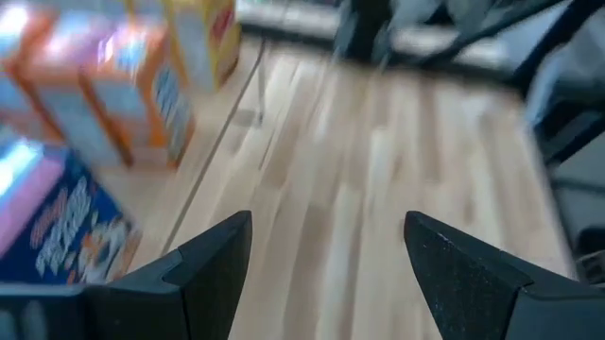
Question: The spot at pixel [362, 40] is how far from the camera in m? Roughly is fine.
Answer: roughly 0.67 metres

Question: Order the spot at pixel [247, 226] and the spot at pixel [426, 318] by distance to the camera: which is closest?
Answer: the spot at pixel [247, 226]

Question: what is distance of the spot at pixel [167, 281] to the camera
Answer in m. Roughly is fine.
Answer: roughly 0.06 metres

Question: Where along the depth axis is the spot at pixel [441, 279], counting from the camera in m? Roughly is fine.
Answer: roughly 0.08 metres

